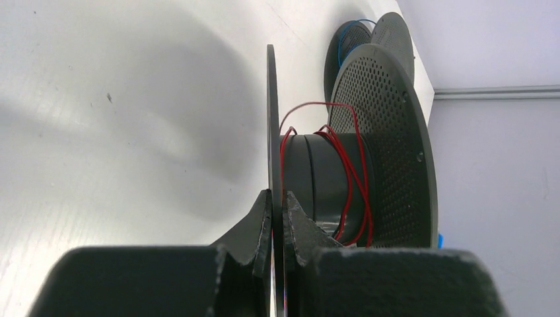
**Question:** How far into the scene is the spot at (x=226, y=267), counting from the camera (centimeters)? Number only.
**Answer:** 3

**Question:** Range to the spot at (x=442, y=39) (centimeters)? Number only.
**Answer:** 67

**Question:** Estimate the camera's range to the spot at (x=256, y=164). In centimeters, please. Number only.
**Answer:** 34

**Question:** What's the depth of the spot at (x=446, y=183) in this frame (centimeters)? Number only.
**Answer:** 84

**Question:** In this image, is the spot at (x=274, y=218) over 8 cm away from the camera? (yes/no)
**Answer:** Yes.

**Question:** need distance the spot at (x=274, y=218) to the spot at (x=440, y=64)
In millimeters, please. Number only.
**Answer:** 855

